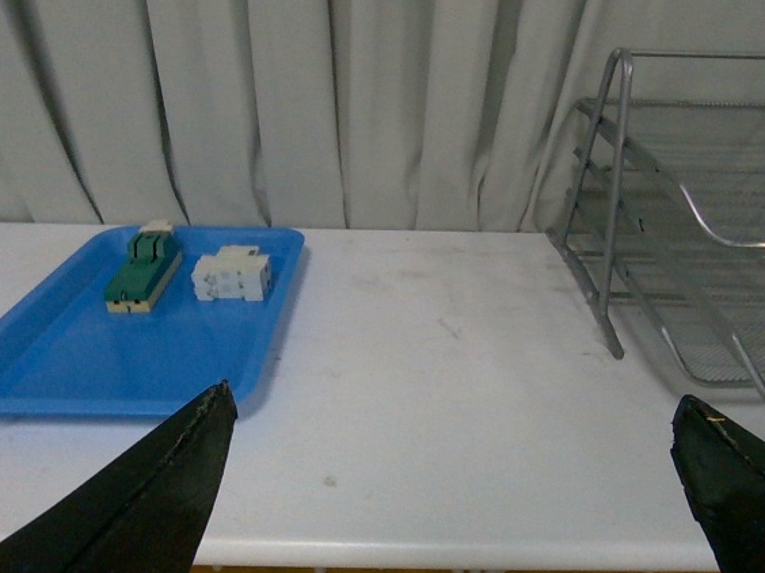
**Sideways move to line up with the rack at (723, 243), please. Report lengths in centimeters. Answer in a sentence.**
The left-right offset of the rack with respect to the end effector is 23.3 cm to the right.

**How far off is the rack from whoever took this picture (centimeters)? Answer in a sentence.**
The estimated depth of the rack from the camera is 39.8 cm.

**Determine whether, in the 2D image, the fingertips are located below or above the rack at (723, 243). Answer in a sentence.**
In the 2D image, the fingertips are below the rack at (723, 243).

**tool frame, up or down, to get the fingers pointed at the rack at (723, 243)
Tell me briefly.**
The gripper should go down.

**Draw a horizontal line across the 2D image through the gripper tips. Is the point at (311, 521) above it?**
No.

